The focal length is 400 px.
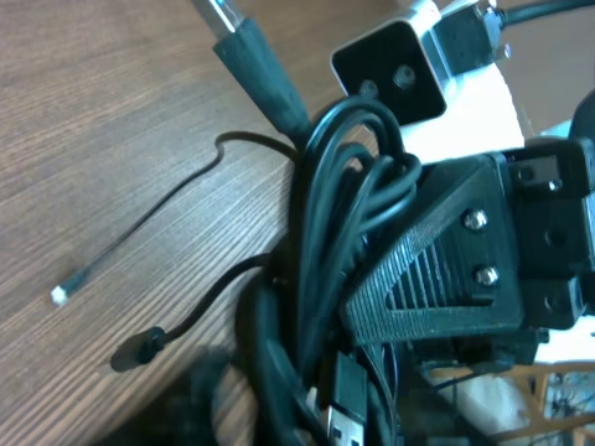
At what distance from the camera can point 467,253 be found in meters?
0.141

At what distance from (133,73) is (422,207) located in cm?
32.3

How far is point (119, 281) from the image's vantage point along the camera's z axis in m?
0.307

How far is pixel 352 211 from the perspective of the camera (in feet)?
0.362

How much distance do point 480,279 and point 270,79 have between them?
0.100 m

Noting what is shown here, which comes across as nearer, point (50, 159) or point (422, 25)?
point (422, 25)

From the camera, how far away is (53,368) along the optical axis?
266mm

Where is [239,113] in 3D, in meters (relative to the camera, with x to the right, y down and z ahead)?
(-0.061, -0.117, 0.430)

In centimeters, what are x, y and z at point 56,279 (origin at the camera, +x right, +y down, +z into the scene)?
(-16.6, 3.9, 28.1)

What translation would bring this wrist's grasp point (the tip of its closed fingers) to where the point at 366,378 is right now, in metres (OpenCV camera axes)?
(0.018, 0.012, 0.022)

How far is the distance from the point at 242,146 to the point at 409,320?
1.071 ft

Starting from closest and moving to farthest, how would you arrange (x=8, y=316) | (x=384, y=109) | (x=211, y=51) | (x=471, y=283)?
(x=384, y=109)
(x=471, y=283)
(x=8, y=316)
(x=211, y=51)

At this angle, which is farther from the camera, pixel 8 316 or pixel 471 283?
pixel 8 316

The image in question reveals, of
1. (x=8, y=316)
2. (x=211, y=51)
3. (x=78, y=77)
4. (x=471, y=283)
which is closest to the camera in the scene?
(x=471, y=283)

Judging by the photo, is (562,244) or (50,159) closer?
(562,244)

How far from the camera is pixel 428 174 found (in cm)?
14.6

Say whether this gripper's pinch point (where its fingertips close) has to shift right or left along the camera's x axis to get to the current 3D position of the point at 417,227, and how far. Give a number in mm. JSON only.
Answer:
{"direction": "right", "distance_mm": 36}

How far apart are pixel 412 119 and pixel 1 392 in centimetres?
28.1

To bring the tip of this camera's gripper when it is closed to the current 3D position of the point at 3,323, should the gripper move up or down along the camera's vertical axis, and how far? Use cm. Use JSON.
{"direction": "down", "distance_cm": 2.9}

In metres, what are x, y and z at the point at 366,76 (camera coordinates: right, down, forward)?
(0.029, -0.061, 0.167)

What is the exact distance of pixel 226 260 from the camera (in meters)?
0.371

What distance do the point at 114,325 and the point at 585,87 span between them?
33.59 inches

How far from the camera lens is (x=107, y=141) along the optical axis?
1.082 ft

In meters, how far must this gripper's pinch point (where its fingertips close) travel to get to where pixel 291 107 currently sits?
0.064

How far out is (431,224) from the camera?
0.129 m

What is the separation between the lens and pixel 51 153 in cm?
30.1

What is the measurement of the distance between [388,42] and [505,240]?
3.41 inches
